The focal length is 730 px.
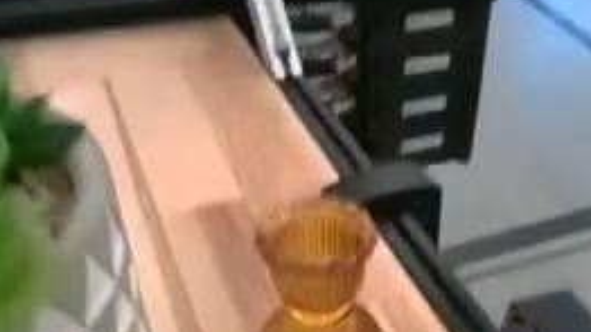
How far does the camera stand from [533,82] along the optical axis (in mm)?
2442

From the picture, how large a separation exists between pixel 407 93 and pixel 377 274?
0.379 meters

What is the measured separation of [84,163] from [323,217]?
79mm

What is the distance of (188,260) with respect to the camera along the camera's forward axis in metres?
0.391

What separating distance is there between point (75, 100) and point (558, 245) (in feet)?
4.730

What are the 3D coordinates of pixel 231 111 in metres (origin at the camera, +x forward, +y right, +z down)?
(0.514, -0.039, -0.035)

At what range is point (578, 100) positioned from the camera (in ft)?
7.631

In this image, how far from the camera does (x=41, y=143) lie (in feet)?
0.713

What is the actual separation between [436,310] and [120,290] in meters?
0.179

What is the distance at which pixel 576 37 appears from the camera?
273.9 cm

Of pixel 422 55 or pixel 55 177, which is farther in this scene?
pixel 422 55

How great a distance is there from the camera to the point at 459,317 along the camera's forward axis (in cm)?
34.1

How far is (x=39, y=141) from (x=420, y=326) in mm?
192

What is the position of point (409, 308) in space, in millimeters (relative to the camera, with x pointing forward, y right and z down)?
(349, 55, 69)

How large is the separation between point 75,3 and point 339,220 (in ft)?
1.396

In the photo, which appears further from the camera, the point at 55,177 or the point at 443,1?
the point at 443,1

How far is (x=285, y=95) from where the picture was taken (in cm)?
53.2

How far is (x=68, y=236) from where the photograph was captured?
0.620 ft

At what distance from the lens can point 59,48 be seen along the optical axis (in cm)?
59.2

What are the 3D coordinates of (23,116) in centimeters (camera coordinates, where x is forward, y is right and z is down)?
(21.4, -6.9, -1.2)
